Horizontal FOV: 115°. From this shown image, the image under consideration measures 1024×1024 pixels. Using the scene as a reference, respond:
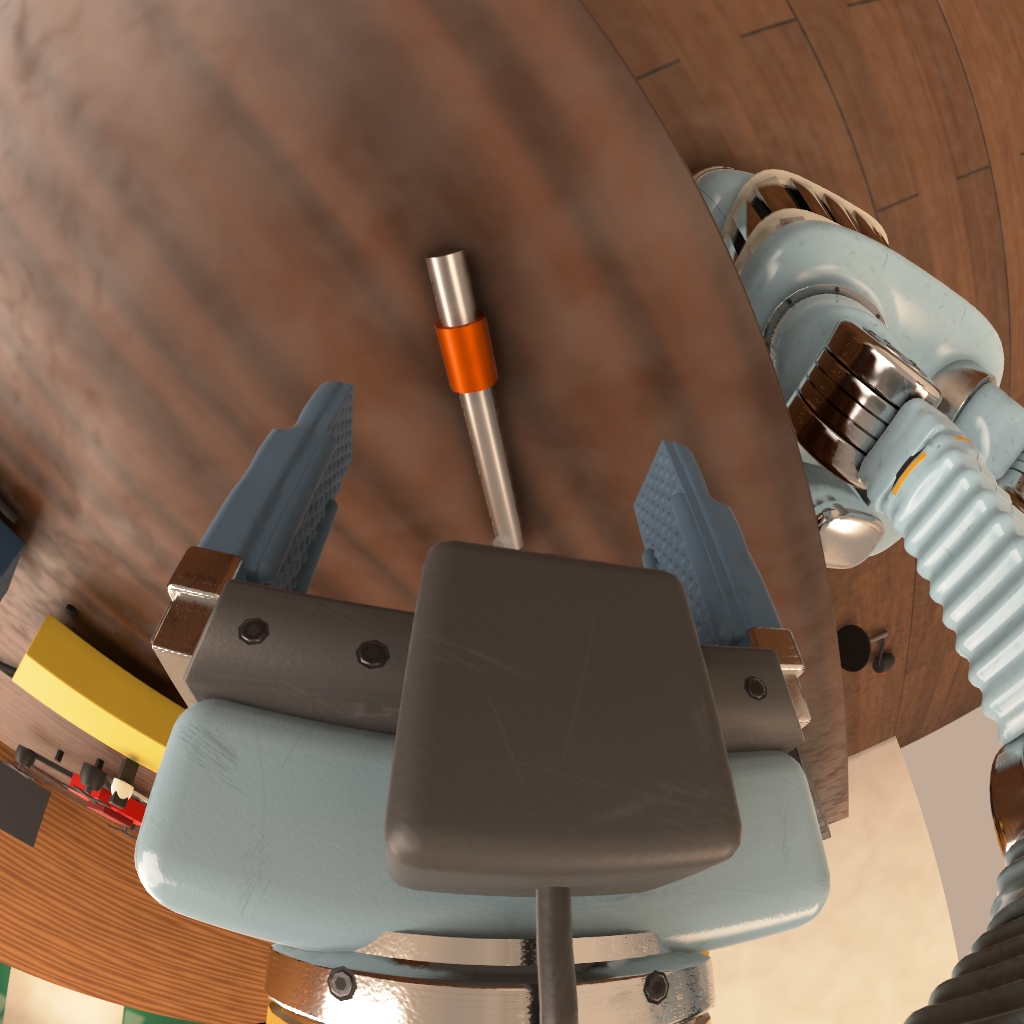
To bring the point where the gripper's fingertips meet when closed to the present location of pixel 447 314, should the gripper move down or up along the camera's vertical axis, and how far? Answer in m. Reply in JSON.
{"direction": "up", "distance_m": 0.059}

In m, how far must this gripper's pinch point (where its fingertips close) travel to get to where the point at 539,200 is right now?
0.106

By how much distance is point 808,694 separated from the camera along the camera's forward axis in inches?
17.46

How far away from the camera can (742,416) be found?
240 millimetres

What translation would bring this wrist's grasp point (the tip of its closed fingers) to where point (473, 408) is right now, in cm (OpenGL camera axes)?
(-1.5, 2.6, -6.5)

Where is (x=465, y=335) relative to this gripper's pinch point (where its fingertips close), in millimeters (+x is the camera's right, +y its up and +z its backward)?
(-16, 51, -39)

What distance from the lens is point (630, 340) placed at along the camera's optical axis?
0.216 m

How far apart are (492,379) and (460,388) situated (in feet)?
0.047

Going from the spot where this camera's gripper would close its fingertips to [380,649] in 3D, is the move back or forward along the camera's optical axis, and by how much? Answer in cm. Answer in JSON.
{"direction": "back", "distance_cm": 8.9}

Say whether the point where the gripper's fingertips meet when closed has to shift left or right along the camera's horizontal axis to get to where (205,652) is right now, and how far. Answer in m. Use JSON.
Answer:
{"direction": "left", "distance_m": 0.040}

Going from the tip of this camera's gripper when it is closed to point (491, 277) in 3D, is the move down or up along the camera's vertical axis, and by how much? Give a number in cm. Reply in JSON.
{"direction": "up", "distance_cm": 7.8}

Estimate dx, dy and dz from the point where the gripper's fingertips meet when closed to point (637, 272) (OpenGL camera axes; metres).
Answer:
(0.056, 0.081, -0.038)

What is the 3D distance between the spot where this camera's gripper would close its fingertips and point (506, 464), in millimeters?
90

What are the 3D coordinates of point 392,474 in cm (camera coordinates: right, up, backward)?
(-6.3, 2.0, -26.5)

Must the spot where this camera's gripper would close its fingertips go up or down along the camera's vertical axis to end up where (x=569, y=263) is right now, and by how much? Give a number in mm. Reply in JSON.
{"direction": "up", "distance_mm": 83}

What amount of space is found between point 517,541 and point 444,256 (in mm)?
154

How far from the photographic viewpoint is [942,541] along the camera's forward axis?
23.5 cm

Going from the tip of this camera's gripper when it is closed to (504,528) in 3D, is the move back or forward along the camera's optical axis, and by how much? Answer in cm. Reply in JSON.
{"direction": "forward", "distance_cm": 11.2}

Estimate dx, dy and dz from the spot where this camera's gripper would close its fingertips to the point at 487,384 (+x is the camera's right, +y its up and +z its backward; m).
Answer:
(-0.008, 0.035, -0.057)

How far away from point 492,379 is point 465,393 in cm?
1.3
